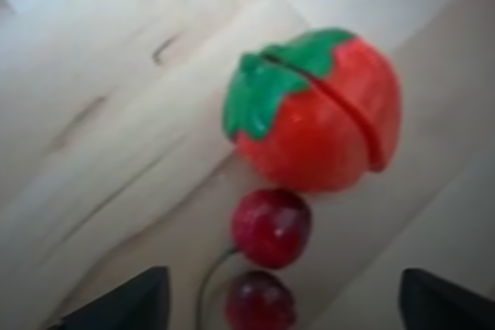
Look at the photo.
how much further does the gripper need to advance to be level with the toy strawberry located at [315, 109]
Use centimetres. 1.2
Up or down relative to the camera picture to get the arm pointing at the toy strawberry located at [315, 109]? up
